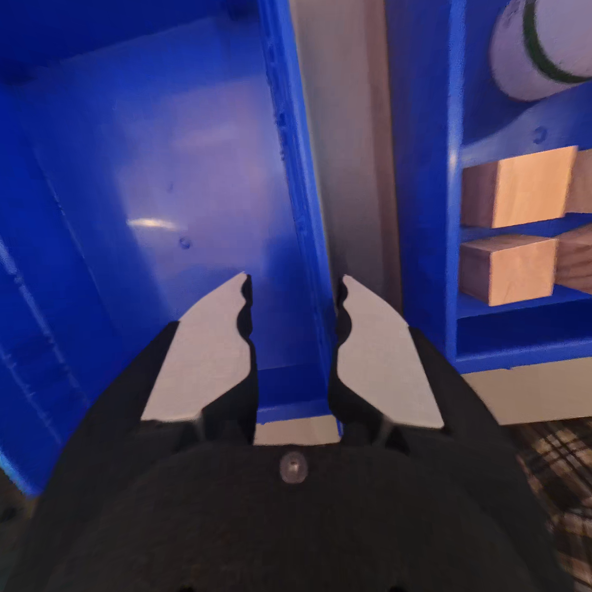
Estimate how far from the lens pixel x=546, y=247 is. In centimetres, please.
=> Around 16 centimetres
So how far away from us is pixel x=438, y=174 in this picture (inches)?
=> Around 4 inches
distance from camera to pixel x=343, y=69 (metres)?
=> Around 0.16 metres
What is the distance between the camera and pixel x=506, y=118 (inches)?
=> Around 7 inches
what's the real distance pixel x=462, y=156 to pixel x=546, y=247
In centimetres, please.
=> Around 8 centimetres
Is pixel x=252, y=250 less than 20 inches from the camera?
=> Yes
